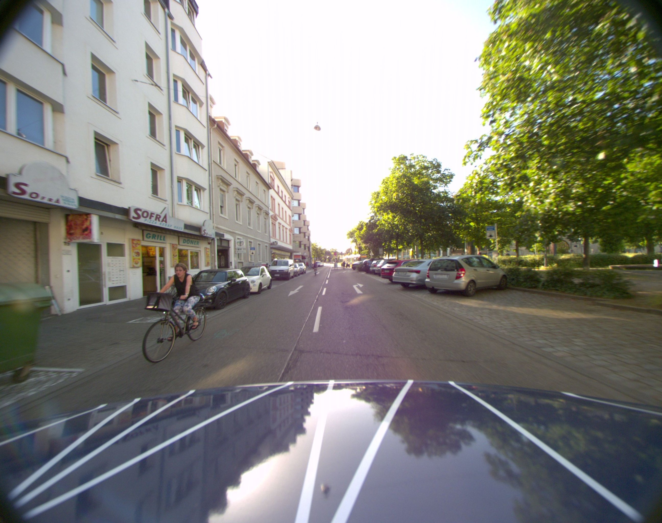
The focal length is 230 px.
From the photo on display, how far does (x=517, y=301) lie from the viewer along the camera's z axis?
8387 millimetres

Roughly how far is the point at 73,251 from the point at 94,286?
2.86m

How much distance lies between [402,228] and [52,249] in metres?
19.5

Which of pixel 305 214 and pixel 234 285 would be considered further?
pixel 305 214

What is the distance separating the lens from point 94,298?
9.62 metres

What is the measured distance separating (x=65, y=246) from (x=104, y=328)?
10.2ft

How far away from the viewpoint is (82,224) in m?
7.24

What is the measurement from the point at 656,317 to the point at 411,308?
17.7 feet

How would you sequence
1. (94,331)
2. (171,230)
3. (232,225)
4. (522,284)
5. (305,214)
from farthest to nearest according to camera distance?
(305,214) → (232,225) → (171,230) → (522,284) → (94,331)

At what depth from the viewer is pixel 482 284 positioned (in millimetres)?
8979

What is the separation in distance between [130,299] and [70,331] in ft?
12.6

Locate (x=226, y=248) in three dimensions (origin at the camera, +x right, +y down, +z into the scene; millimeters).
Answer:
(-8575, -1231, 18805)

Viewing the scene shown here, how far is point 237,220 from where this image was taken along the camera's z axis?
2154cm

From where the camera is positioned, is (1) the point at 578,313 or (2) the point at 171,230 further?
(2) the point at 171,230

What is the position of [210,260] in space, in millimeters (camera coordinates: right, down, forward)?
(-8396, -227, 16011)

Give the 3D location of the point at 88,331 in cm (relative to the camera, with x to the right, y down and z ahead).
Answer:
(-654, 181, 624)

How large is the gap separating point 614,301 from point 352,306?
754 cm

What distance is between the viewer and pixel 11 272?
7285 millimetres

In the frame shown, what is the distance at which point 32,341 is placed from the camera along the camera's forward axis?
3458 millimetres

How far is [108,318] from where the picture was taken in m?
7.47

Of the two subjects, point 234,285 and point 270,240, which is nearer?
point 234,285

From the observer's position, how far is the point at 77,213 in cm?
690

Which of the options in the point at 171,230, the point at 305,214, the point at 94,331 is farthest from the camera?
the point at 305,214
